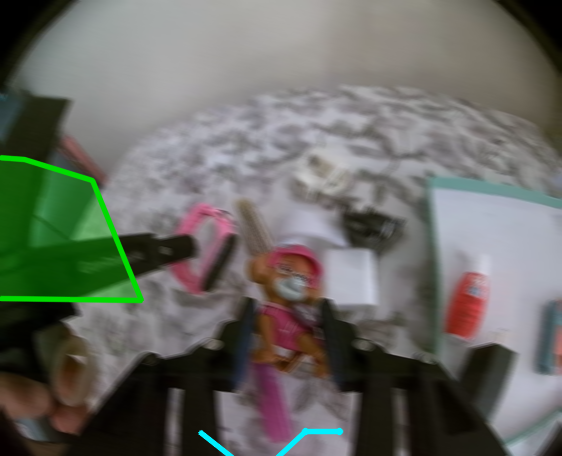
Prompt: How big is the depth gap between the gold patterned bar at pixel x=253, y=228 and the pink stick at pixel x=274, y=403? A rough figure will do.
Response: 7 centimeters

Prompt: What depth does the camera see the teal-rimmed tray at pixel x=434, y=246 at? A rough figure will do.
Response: 14 centimeters

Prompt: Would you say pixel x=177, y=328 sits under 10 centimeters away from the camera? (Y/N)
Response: N

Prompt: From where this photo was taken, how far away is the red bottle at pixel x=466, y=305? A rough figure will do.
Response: 11 centimeters

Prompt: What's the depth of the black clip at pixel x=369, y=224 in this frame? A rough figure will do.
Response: 12 centimeters

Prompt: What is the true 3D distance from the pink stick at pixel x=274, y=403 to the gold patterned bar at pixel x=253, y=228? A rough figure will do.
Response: 15 centimeters

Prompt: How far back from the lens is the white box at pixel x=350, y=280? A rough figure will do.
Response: 14 centimeters

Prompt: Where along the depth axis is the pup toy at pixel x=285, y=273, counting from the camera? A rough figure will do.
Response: 12 centimeters

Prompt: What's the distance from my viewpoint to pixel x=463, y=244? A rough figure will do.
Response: 14 centimeters

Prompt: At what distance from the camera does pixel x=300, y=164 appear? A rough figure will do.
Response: 22 centimeters

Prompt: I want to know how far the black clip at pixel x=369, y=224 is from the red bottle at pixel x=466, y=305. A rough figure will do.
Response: 9 centimeters

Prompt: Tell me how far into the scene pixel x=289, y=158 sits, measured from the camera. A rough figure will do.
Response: 26 centimeters

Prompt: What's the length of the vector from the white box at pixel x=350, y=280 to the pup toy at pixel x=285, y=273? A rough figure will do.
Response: 5 centimeters

